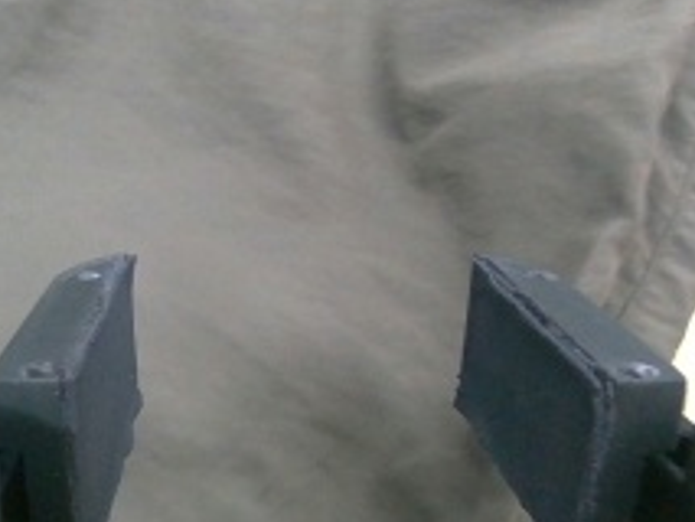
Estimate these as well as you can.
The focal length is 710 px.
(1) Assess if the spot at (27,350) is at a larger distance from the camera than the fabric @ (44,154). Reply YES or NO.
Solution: NO
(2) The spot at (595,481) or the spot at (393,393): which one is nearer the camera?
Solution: the spot at (595,481)
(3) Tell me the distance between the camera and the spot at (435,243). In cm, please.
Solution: about 14.9cm
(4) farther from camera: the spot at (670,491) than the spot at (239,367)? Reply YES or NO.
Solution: NO
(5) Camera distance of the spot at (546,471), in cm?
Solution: about 8.3cm
